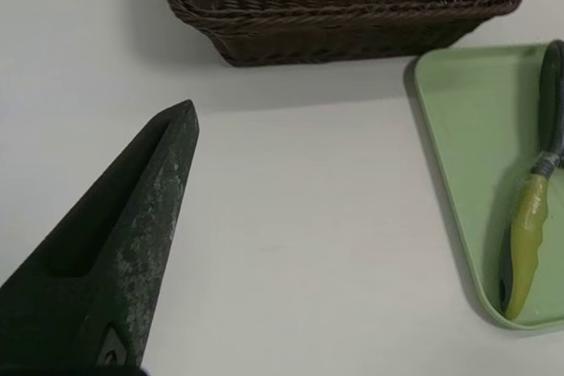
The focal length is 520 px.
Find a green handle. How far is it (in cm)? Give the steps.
Location: (532, 210)
Opposite edges: (510, 319), (537, 174)
Size in the image = √((537 − 510)² + (319 − 174)²) = 147 px
Physical size ≈ 11.7 cm
Depth = focal length × physical size ÷ size in the image = 520 × 11.7 ÷ 147 = 41.4 cm
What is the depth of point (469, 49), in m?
0.51
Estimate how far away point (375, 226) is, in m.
0.42
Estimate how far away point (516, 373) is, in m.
0.37
